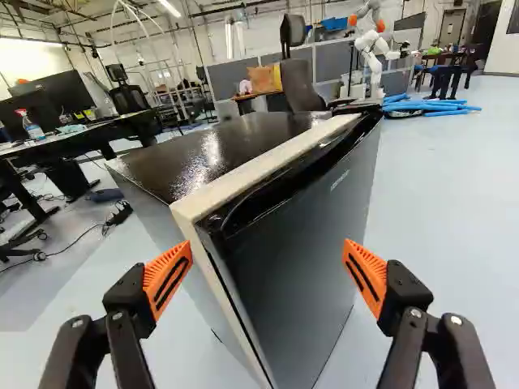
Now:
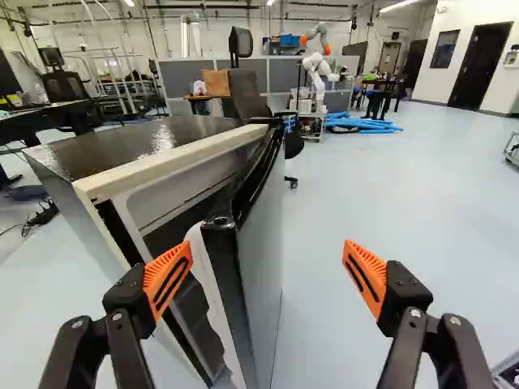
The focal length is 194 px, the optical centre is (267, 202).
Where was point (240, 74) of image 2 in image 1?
[292, 64]
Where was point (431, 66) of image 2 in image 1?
[508, 31]
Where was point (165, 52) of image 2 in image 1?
[209, 57]
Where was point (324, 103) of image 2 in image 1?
[381, 86]
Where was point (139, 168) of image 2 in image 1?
[243, 182]
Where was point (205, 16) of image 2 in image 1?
[245, 15]
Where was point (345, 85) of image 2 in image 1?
[406, 63]
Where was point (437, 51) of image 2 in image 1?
[515, 12]
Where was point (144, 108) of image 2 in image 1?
[195, 113]
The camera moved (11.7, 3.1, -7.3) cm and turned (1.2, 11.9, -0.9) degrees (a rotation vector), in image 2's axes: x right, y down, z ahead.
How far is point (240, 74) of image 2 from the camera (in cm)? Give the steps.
Match in image 1: (292, 64)
Lens distortion: small
Without the rotation = (292, 64) rotated by (-1.2, -11.9, 0.9) degrees = (254, 71)
Parallax in x = 254 − 240 = 14 px
Pixels from centre = 254 − 267 = -13 px
Depth = (focal length × move right − pixels from centre × move ahead) / parallax = (194 × 11.7 − (-13) × (-7.3)) / 14 = (2269.8 − 94.9) / 14 = 2174.9 / 14 = 155.3 cm
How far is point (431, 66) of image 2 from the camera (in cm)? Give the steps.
Match in image 1: (508, 31)
Lens distortion: too large to triangulate
Depth ≈ 568.6 cm
